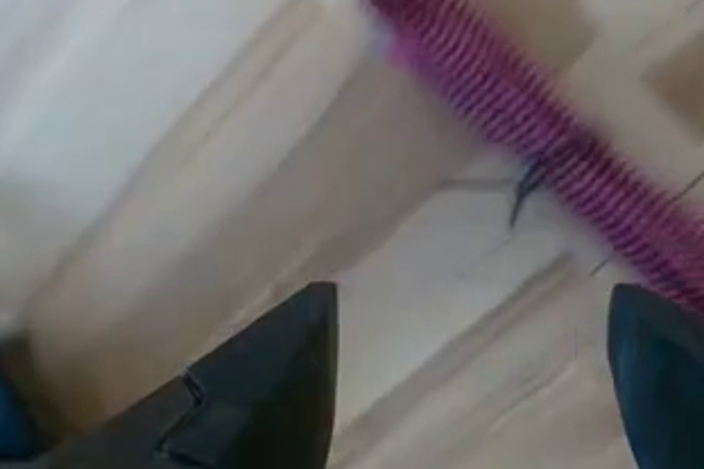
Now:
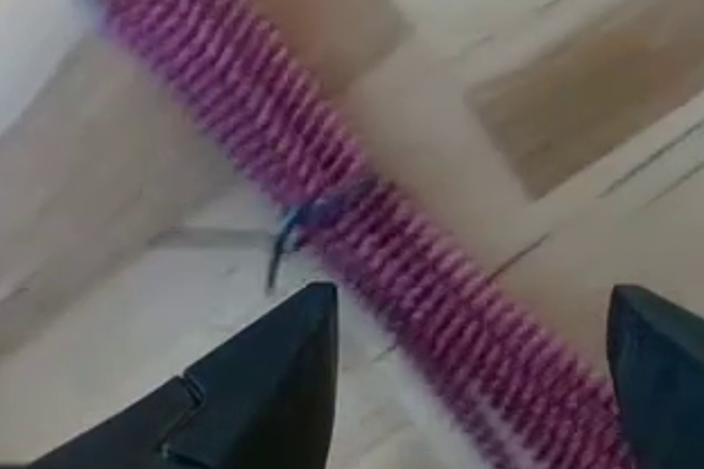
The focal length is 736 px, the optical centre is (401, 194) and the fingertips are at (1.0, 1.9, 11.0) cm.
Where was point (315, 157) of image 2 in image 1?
[544, 123]
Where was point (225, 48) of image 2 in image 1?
[476, 57]
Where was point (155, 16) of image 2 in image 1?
[429, 38]
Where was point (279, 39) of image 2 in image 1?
[511, 46]
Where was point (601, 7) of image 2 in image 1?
out of view
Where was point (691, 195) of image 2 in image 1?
out of view
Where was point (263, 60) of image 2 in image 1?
[503, 60]
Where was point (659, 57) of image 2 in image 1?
out of view
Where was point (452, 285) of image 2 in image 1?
[650, 203]
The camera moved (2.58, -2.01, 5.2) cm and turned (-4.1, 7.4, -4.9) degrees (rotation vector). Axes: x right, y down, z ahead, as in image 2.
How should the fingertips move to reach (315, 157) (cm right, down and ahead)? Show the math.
Match in image 1: (544, 123)
Lens distortion: small
With the camera's turn undone = (544, 123) rotated by (4.1, -7.4, 4.9) degrees = (456, 79)
Parallax in x = 456 - 315 = 141 px
Pixels from centre = 456 - 401 = 55 px
Depth = (focal length × move right - pixels from centre × move ahead) / parallax = (736 × 2.58 - 55 × 5.2) / 141 = (1898.88 - 286) / 141 = 1612.88 / 141 = 11.4 cm
Right of the camera = (x - centre x) × depth / focal length = (315 - 401) × 11.4 / 736 = -1.3 cm
Down from the camera = (y - centre y) × depth / focal length = (157 - 194) × 11.4 / 736 = -0.6 cm
From the fingertips = (right, down, depth) - fingertips = (-1.3, -0.6, 11.4) - (1.0, 1.9, 11.0) = (-2.3, -2.5, 0.4) cm
Would closing now pinch that exact spot? no
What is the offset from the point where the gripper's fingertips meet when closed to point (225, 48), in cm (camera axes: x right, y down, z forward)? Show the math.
Match in image 1: (476, 57)
Lens distortion: small
With the camera's turn undone = (476, 57) rotated by (4.1, -7.4, 4.9) degrees = (395, 6)
Parallax in x = 395 - 225 = 170 px
Pixels from centre = 395 - 401 = -6 px
Depth = (focal length × move right - pixels from centre × move ahead) / parallax = (736 × 2.58 - (-6) × 5.2) / 170 = (1898.88 - (-31.2)) / 170 = 1930.08 / 170 = 11.4 cm
Right of the camera = (x - centre x) × depth / focal length = (225 - 401) × 11.4 / 736 = -2.7 cm
Down from the camera = (y - centre y) × depth / focal length = (48 - 194) × 11.4 / 736 = -2.3 cm
From the fingertips = (right, down, depth) - fingertips = (-2.7, -2.3, 11.4) - (1.0, 1.9, 11.0) = (-3.7, -4.2, 0.4) cm
Would closing now pinch that exact spot? no
